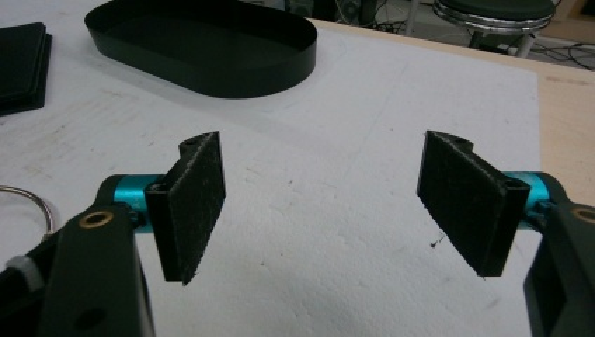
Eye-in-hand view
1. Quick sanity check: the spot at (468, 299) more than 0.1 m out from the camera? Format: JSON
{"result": true}
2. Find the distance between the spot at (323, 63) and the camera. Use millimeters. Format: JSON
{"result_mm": 333}
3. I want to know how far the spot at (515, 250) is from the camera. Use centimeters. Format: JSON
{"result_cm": 17.1}
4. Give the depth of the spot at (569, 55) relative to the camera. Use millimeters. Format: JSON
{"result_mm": 1696}
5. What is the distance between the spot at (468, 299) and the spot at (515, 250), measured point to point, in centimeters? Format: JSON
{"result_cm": 4.7}
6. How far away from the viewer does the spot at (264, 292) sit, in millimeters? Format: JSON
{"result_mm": 155}
